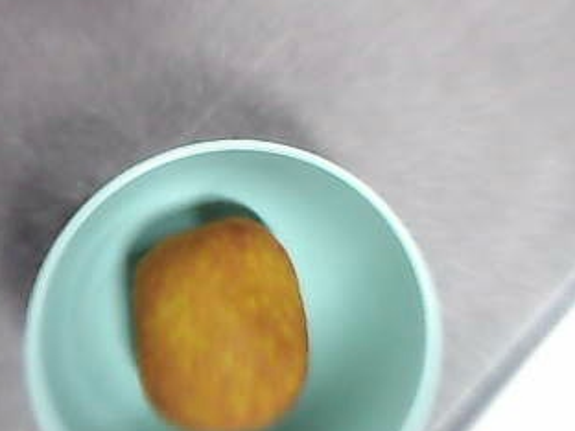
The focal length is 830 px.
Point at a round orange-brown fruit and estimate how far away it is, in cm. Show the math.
Location: (216, 290)
Opposite edges: (138, 337), (304, 318)
Size in pixels = sqrt((304 - 138)^2 + (337 - 318)^2) = 167 px
Physical size: about 5.3 cm
Distance from the camera = focal length * physical size / size in pixels = 830 * 5.3 / 167 = 26.3 cm
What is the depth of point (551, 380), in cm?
32.6
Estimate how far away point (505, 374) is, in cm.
32.4
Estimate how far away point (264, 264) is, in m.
0.27
